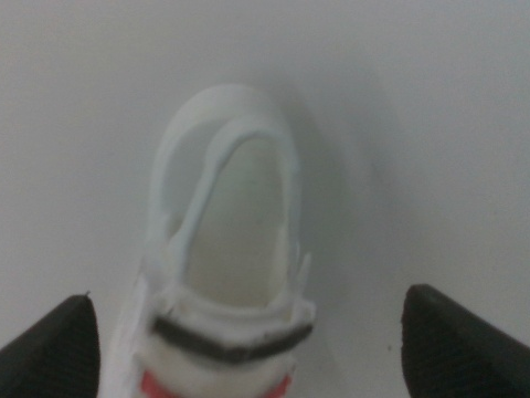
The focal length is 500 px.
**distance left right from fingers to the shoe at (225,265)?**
Estimate: 0.8 centimeters left.

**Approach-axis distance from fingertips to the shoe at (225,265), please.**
Around 5.1 centimeters to go.

